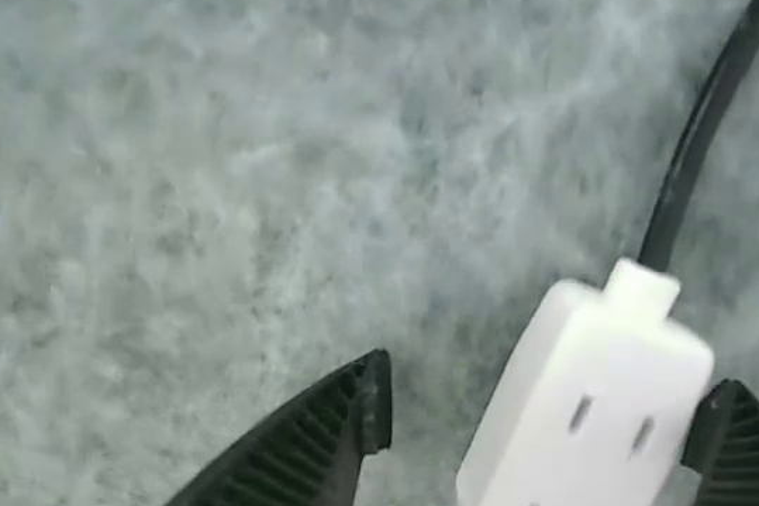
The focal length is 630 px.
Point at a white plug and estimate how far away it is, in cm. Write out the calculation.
Pixel: (571, 461)
Endpoints: (501, 380), (676, 461)
Span in the image = sqrt((676 - 501)^2 + (461 - 380)^2) = 193 px
True span ≈ 3.4 cm
Depth = focal length * true span / span in the image = 630 * 3.4 / 193 = 11.1 cm
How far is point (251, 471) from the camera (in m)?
0.093
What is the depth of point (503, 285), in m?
0.122
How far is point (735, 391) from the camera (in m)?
0.116
